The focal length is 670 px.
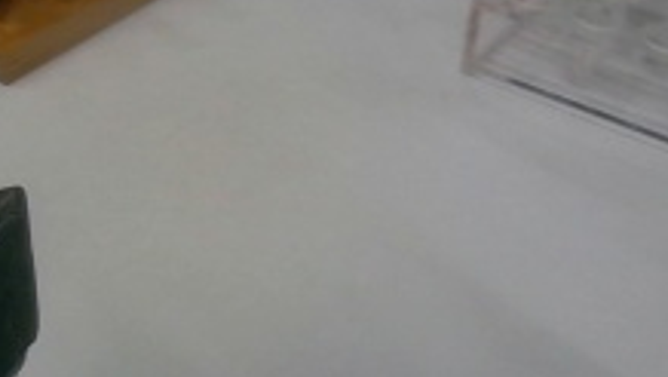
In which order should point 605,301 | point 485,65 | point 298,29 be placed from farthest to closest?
point 298,29, point 485,65, point 605,301

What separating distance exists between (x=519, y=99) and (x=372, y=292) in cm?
10.8

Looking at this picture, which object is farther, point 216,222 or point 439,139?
point 439,139

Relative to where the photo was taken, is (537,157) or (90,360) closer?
(90,360)

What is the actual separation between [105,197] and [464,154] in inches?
4.73

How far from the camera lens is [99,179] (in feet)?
0.712

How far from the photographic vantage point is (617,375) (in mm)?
170

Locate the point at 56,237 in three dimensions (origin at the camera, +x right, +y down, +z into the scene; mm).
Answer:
(-84, 15, 198)

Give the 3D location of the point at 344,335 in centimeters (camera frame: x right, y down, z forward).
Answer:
(0.2, 3.8, 17.6)

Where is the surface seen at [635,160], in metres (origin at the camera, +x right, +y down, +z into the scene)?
(0.100, -0.009, 0.229)

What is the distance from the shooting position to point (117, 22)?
290 mm

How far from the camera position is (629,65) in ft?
0.743

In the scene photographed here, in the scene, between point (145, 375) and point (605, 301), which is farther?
point (605, 301)

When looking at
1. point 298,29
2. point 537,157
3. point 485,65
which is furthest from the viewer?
point 298,29

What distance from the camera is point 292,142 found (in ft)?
0.765

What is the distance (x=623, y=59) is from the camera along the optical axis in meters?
0.228

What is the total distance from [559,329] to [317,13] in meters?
0.179

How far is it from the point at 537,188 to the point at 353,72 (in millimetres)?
87

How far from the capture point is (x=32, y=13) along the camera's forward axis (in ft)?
0.870

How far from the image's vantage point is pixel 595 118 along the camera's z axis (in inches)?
9.56

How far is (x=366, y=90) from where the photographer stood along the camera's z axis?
0.256 meters

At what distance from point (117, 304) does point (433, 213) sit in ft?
0.321

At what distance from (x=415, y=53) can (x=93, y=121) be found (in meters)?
0.130
